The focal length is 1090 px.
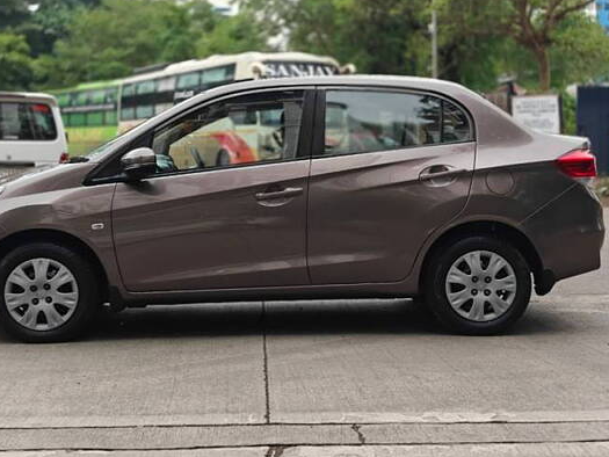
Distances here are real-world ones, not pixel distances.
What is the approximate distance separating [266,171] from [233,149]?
47 cm

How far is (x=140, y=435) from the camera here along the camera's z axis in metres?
4.68

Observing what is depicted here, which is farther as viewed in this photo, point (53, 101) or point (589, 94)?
point (589, 94)

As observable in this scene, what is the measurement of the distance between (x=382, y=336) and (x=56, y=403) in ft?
7.73

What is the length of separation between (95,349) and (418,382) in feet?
6.75

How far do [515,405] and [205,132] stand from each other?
109 inches

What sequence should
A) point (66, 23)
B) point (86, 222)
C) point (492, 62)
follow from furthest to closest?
point (66, 23)
point (492, 62)
point (86, 222)

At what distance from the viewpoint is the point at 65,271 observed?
6.62 metres

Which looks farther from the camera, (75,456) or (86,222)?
(86,222)

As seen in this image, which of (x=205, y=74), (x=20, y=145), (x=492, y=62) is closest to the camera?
(x=20, y=145)

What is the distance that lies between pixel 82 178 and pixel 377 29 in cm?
3286

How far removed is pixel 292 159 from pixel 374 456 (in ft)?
9.05

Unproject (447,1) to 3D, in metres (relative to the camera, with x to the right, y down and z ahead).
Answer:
(3.84, -6.10, 29.42)

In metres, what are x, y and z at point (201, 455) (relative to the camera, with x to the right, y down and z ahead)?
(-0.42, 0.92, 4.41)

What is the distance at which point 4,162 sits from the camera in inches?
572

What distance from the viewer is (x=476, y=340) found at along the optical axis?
6.72 meters

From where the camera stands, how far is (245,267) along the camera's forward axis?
22.0 feet

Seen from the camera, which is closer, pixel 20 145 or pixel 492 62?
pixel 20 145

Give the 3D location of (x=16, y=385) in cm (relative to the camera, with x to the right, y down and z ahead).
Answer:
(-148, 81, 559)

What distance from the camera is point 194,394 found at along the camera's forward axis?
5378mm

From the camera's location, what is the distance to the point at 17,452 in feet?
14.6

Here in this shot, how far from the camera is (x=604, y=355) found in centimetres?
630

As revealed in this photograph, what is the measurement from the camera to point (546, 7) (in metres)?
28.1
